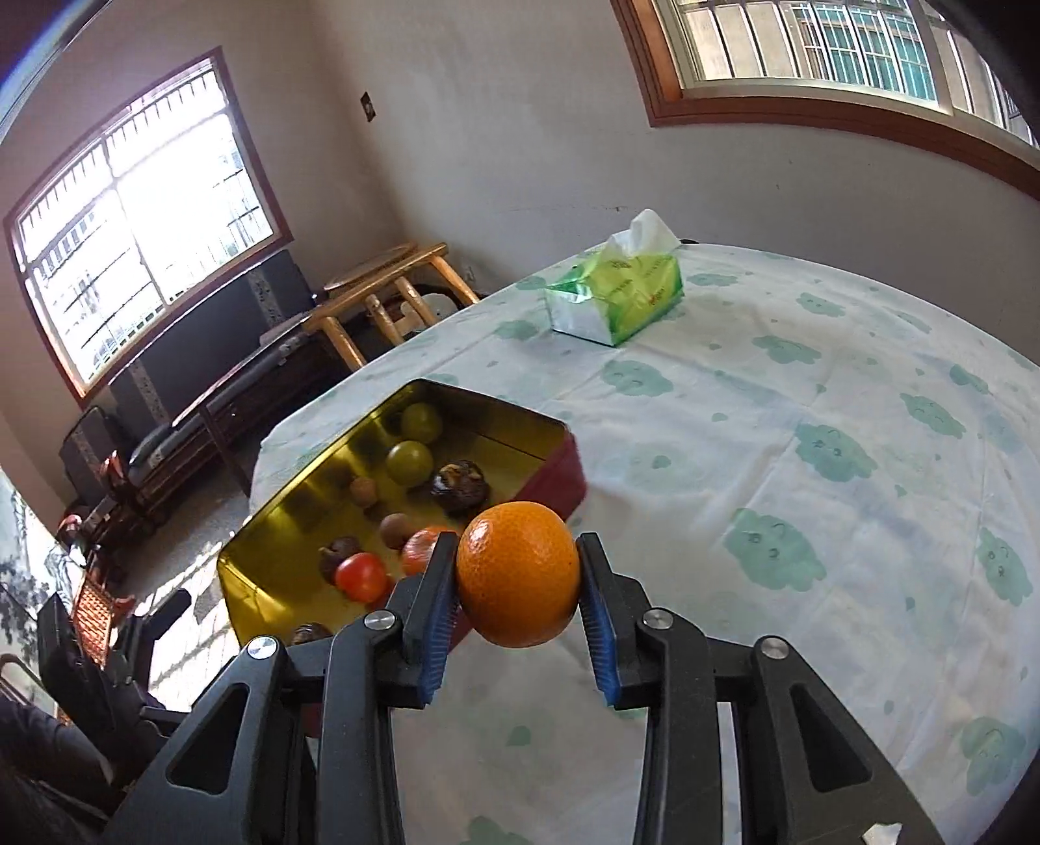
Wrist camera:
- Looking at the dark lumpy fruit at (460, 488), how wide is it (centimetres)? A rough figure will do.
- 4 centimetres
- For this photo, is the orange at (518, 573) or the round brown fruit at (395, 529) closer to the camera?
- the orange
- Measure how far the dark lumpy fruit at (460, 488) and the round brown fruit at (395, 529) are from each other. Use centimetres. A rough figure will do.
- 5 centimetres
